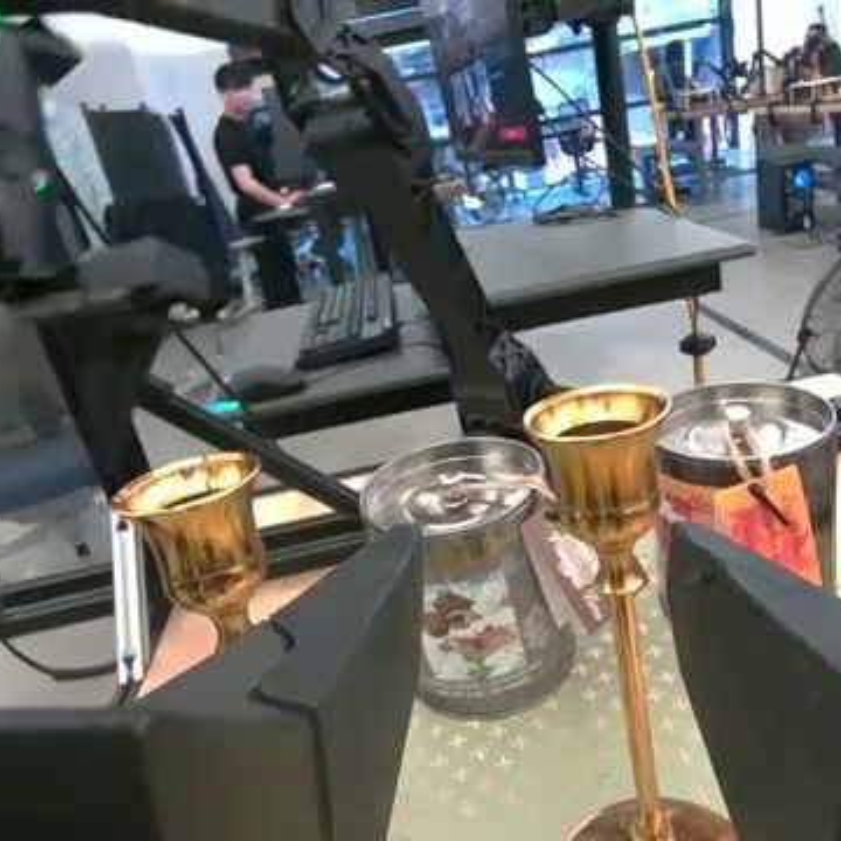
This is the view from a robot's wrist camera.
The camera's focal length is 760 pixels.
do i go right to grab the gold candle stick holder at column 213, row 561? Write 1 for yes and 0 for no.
0
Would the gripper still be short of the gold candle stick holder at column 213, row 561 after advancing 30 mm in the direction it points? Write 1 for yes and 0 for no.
1
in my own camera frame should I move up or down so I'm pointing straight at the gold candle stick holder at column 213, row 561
Down from the camera's view.
